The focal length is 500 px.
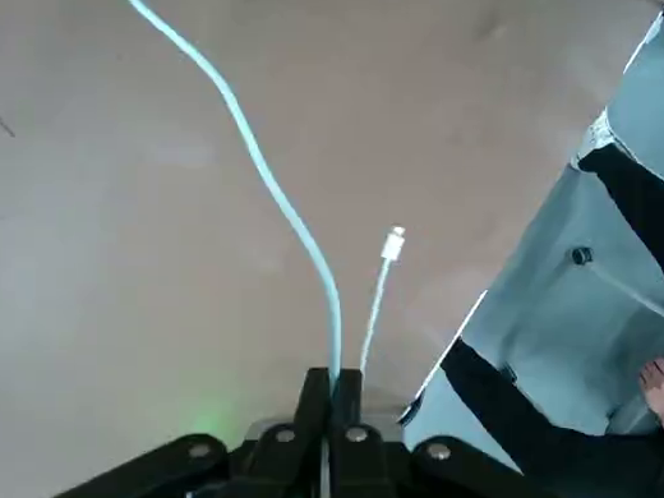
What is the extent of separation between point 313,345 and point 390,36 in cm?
34.5

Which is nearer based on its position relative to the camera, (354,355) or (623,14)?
(623,14)

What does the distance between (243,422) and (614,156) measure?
112.9cm

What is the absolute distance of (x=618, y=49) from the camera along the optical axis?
486 millimetres

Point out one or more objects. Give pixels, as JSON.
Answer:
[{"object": "cable", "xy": [226, 100]}]

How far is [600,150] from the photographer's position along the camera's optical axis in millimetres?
1248

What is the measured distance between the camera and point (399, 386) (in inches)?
24.47

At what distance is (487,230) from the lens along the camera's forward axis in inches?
21.66

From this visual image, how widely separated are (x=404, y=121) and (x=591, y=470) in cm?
104.6

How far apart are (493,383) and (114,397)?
1014 millimetres

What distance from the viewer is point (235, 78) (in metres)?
0.46

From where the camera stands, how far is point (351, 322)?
0.58 m

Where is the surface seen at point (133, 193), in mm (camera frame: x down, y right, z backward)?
(-54, -191, -489)

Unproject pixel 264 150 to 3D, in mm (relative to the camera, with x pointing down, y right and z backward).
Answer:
(-97, -65, -486)

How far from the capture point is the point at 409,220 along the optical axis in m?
0.53

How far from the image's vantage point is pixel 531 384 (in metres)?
1.63

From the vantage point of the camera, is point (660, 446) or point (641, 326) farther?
point (641, 326)

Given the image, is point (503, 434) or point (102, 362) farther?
point (503, 434)
